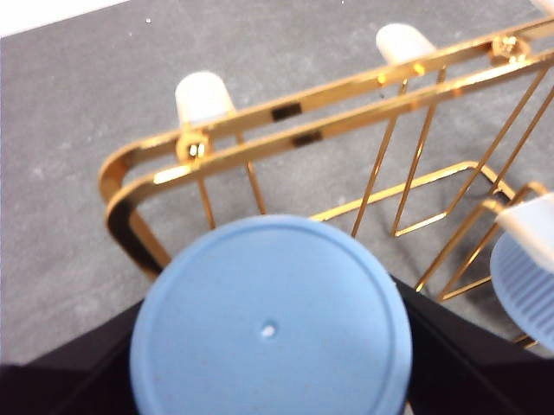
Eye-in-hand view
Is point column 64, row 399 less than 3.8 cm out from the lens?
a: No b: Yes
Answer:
a
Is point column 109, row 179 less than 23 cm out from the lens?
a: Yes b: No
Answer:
a
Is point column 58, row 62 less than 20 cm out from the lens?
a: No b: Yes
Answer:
a
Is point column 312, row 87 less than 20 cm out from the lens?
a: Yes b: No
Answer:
b
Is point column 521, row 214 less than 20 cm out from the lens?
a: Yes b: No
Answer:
a
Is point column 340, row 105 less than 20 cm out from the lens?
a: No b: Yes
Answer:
a
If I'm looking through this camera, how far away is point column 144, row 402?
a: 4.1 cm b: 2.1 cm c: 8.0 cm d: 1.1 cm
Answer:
c
